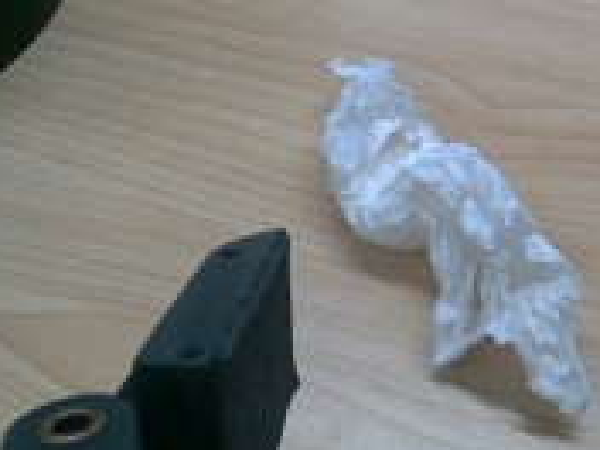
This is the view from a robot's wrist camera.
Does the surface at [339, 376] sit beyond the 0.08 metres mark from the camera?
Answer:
yes
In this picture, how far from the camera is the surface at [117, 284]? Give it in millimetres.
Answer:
around 210 millimetres
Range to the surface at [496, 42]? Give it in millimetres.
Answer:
around 249 millimetres
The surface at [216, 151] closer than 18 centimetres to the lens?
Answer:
no
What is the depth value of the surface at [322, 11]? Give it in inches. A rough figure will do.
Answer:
around 11 inches
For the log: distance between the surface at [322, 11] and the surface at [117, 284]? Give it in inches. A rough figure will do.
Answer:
around 5 inches
